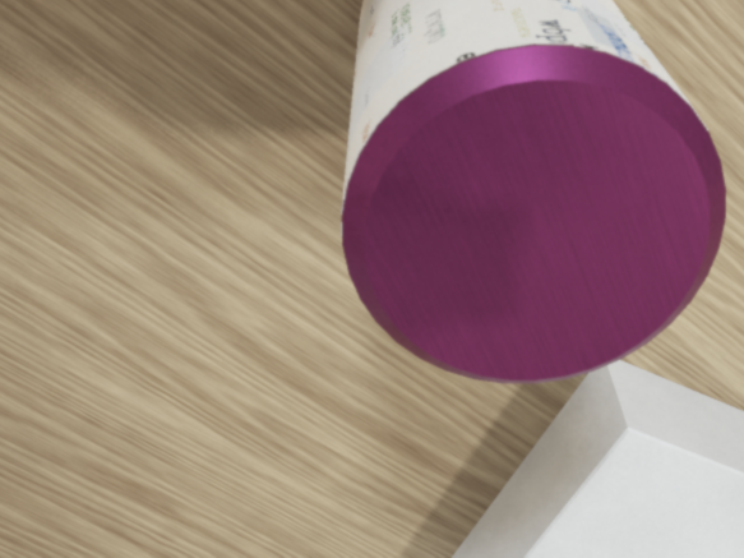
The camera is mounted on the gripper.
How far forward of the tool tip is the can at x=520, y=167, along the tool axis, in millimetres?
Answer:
Close to 60 millimetres.
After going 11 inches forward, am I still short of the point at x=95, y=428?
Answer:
nope
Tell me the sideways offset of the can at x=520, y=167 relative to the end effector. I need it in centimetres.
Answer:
Approximately 2 centimetres right.
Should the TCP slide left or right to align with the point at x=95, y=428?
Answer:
The point at x=95, y=428? left.
